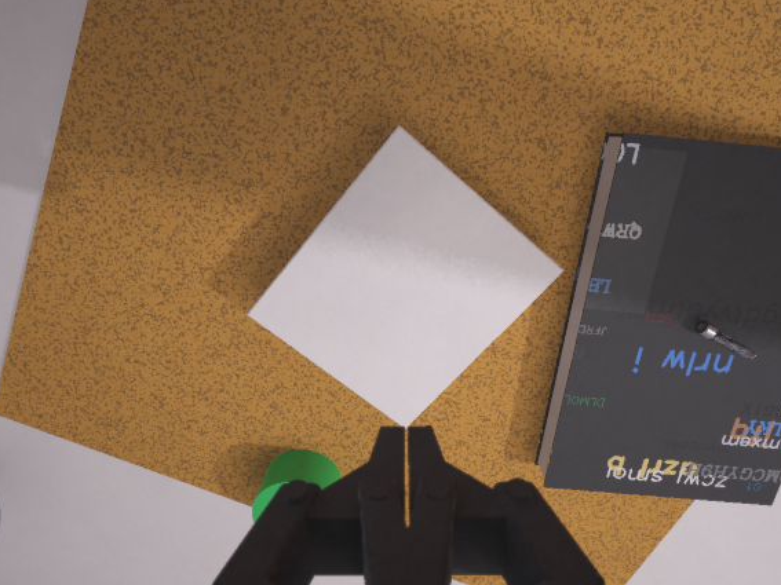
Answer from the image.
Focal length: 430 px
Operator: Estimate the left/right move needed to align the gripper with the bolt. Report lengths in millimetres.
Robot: 156 mm right, more or less.
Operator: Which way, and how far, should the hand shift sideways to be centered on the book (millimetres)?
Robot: Around 133 mm right.
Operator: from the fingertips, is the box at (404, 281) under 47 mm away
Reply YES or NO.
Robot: NO.
